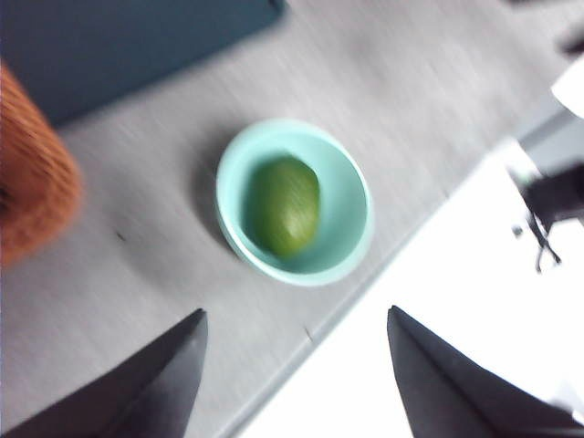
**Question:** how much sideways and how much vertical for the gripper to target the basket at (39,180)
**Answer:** 14.6 cm left, 1.0 cm up

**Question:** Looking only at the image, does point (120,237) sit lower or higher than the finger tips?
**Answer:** higher

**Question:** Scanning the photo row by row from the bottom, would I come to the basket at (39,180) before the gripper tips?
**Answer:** no

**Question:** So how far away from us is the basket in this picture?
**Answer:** 23.3 cm

